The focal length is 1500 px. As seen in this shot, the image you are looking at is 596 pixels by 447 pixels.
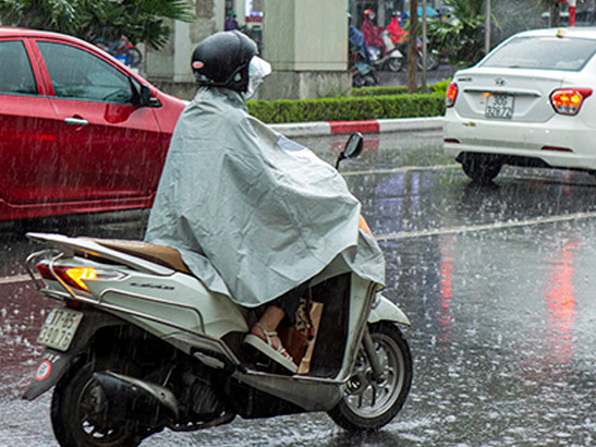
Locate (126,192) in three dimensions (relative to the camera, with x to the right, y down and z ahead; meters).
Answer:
(-1.27, -0.23, 11.09)

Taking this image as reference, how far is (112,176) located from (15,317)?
3.18 meters

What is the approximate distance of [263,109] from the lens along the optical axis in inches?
819

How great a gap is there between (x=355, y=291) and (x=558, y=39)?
32.5ft

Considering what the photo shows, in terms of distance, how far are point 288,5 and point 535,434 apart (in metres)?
17.7

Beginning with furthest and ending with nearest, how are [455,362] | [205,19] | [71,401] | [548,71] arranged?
[205,19] → [548,71] → [455,362] → [71,401]

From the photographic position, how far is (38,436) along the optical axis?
5610 mm

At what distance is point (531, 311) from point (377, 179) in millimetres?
6757

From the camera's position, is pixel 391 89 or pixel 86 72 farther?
pixel 391 89

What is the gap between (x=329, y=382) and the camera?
17.7 ft

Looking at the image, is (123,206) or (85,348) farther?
(123,206)

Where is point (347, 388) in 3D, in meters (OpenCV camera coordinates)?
(0.19, 0.64, 5.79)

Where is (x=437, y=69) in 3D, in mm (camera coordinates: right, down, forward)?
(4098, -4531, 44047)

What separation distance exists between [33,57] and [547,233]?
4.13 m

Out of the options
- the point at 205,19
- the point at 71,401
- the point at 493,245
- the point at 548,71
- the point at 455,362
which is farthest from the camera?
the point at 205,19

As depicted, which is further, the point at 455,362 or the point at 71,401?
the point at 455,362

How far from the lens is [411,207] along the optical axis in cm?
1299

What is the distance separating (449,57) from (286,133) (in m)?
9.36

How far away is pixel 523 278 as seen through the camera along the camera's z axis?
9.49 metres

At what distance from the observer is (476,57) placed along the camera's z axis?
92.0 ft

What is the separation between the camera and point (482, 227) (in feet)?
39.0

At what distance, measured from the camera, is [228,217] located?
5.16 metres

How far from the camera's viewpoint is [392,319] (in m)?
5.81
